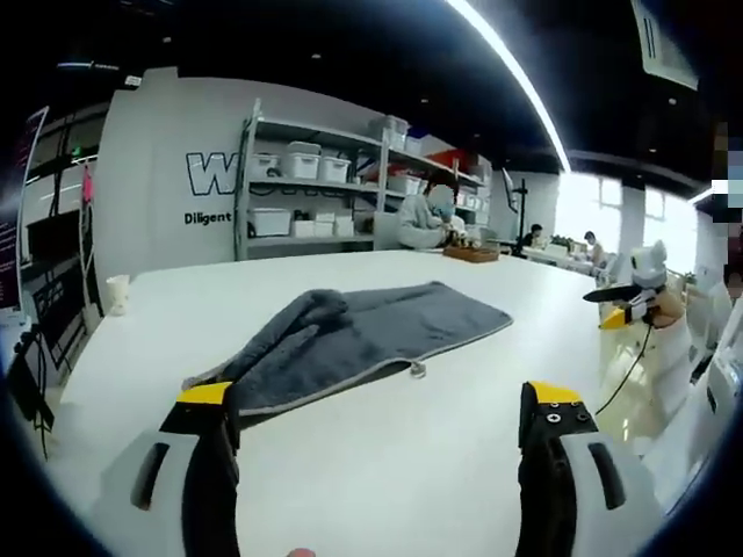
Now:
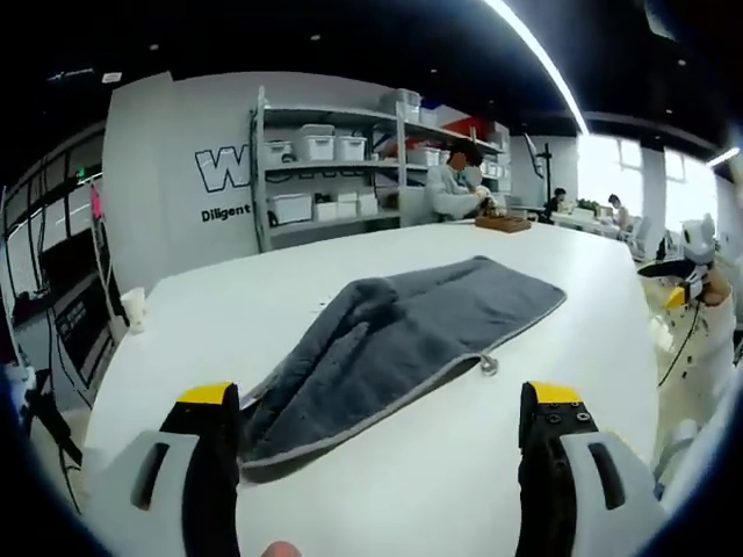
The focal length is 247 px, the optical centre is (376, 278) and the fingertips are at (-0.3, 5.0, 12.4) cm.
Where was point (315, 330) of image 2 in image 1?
[272, 325]
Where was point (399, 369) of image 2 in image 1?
[337, 365]
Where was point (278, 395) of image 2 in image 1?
[234, 370]
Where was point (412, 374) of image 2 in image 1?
[348, 369]
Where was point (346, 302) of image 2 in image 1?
[301, 306]
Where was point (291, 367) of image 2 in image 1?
[248, 350]
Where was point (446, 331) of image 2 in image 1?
[385, 340]
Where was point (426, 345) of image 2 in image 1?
[365, 349]
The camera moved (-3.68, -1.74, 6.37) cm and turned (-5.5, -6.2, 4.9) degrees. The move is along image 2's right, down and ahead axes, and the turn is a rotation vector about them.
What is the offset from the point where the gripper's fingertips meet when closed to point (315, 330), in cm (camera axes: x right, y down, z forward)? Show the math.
Match in image 1: (272, 325)
Lens distortion: too large to triangulate
Depth ≈ 29.4 cm
Right of the camera ≈ -7.5 cm
Down from the camera ≈ 6.5 cm
Offset = (right, down, depth) − fingertips = (-7.5, 6.5, 29.4) − (-0.3, 5.0, 12.4) = (-7.2, 1.5, 17.0) cm
If I closed now, would that point be between the fingertips? no
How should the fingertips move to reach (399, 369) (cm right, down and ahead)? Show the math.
Match in image 1: (337, 365)
Lens distortion: small
With the camera's turn undone = (337, 365) rotated by (5.5, 6.2, -4.9) degrees = (371, 340)
Disparity in y = 340 − 369 = -29 px
Pixels from centre = 340 − 278 = 62 px
Depth = (focal length × move down − pixels from centre × move ahead) ÷ disparity = (247 × (-1.74) − 62 × 6.37) ÷ (-29) = (-429.78 − 394.94) ÷ (-29) = -824.72 ÷ (-29) = 28.4 cm
Right of the camera ≈ 2.9 cm
Down from the camera ≈ 11.0 cm
Offset = (right, down, depth) − fingertips = (2.9, 11.0, 28.4) − (-0.3, 5.0, 12.4) = (3.2, 6.0, 16.0) cm
If I closed now, would that point be between the fingertips? no
